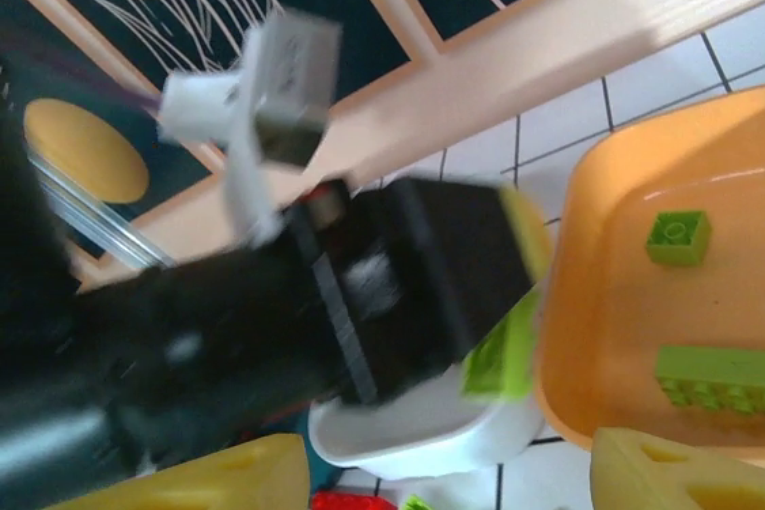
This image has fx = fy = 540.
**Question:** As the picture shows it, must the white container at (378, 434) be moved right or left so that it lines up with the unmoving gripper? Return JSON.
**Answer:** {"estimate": "right"}

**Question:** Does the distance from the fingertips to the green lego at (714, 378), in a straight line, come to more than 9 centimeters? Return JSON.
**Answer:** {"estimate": true}

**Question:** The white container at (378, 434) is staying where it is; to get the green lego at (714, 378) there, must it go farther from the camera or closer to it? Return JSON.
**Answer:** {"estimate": "farther"}

